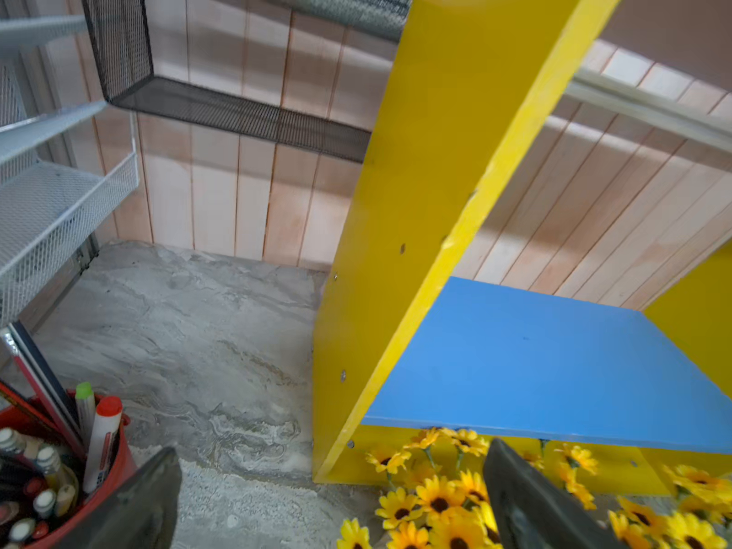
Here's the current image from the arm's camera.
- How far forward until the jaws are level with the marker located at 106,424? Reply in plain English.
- The marker located at 106,424: 0.084 m.
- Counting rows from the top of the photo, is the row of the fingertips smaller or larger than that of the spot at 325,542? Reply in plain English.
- The row number is smaller for the fingertips.
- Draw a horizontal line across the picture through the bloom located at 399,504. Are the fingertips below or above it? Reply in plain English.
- In the picture, the fingertips are above the bloom located at 399,504.
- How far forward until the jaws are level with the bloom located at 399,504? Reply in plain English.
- The bloom located at 399,504: 0.077 m.
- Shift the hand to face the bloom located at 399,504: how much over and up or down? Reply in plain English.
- Just 0.052 m to the right and 0.164 m down.
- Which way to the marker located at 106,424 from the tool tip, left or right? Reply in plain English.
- From what I can see, left.
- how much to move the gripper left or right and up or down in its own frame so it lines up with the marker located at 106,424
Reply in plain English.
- Aligning the claw with the marker located at 106,424 in the gripper frame takes 0.154 m to the left and 0.088 m down.
